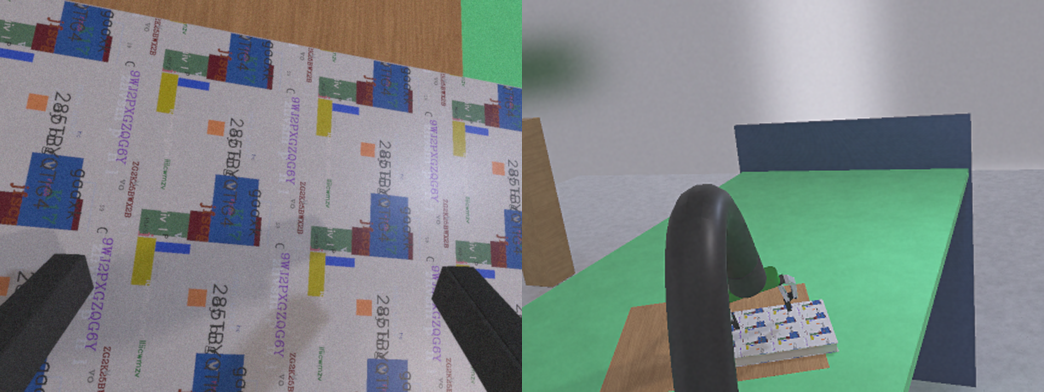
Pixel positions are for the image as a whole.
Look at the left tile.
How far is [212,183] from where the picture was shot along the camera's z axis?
109mm

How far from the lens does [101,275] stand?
99 mm

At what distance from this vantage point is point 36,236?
0.320 feet

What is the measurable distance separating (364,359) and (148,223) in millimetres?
84

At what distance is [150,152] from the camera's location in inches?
4.23

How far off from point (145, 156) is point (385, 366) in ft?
0.348

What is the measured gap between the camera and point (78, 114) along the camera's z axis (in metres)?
0.105

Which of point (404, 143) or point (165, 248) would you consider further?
point (404, 143)

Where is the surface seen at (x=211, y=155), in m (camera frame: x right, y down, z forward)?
(-0.017, -0.014, 0.111)

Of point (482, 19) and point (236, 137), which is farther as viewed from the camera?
point (482, 19)

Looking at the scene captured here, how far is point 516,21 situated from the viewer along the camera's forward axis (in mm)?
169

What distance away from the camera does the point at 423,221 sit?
0.398 ft

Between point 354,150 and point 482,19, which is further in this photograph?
point 482,19

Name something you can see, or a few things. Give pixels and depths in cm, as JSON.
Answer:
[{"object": "book", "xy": [248, 204], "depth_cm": 11.0}]

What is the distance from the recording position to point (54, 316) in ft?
0.235

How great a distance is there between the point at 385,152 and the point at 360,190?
19mm

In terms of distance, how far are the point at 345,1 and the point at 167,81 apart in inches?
3.78

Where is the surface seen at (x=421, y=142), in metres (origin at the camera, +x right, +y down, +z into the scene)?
(0.062, -0.021, 0.127)
